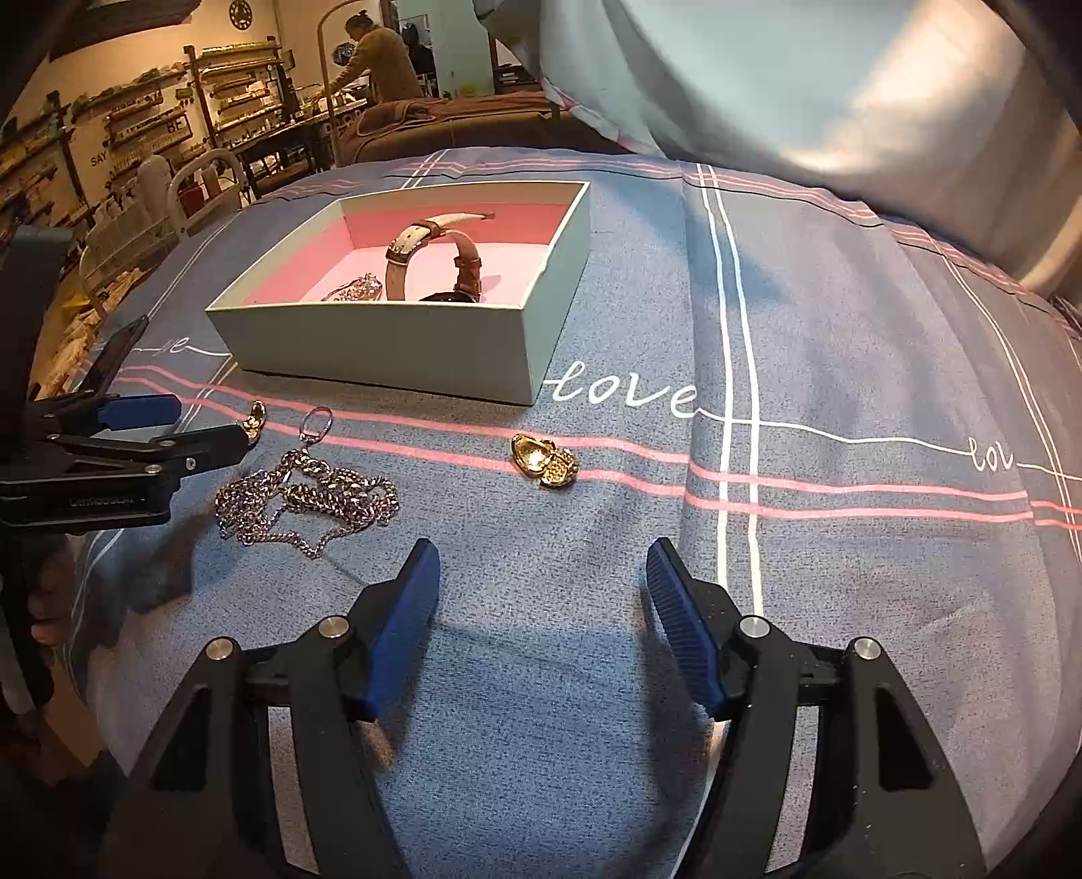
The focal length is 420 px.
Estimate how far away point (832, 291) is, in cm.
22.8
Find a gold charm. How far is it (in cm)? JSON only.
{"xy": [539, 459], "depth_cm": 15.9}
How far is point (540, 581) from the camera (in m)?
0.13
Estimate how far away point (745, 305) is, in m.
0.22
